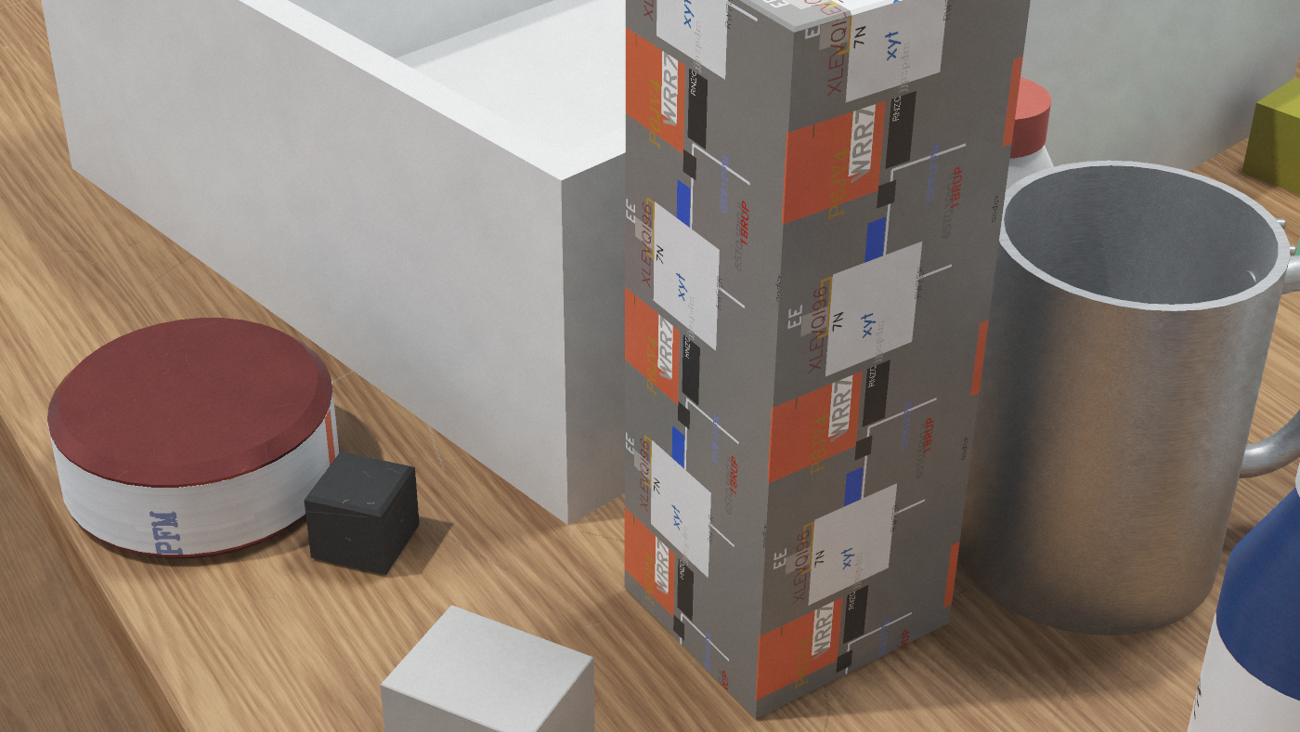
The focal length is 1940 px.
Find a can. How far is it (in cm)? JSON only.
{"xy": [193, 437], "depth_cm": 56.7}
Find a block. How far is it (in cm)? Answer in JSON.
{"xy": [362, 513], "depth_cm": 55.7}
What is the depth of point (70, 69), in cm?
73.3
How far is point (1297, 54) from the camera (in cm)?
79.8
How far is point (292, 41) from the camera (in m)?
0.599
